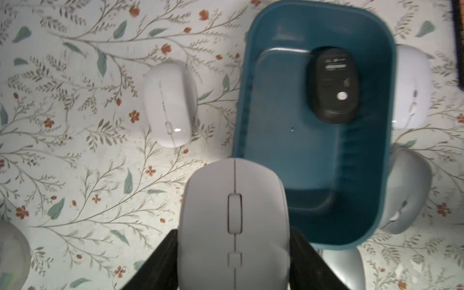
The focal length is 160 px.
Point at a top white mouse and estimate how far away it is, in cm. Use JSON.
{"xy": [163, 91], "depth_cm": 20.9}
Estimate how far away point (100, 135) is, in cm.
23.9
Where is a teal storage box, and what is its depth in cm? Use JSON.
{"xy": [327, 160], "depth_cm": 23.0}
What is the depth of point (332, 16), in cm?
18.5
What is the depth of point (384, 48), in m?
0.180
